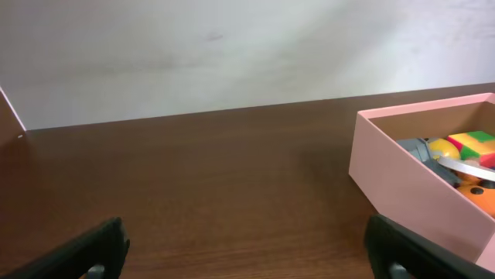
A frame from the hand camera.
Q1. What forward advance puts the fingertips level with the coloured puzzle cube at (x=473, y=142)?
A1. 22.0 centimeters

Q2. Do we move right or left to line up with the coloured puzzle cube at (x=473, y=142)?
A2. right

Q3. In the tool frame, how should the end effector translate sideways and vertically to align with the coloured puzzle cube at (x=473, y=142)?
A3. right: 29.5 centimeters; down: 7.4 centimeters

